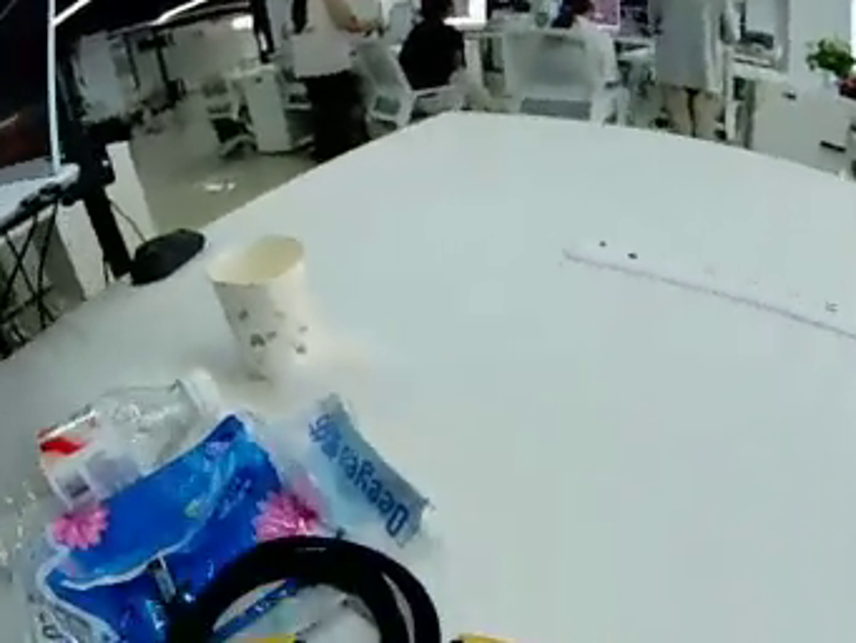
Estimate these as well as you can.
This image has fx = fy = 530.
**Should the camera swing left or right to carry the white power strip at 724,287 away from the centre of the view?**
left

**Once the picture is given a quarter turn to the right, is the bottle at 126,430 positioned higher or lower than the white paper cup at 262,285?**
higher

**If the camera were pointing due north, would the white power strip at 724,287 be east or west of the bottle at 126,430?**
east

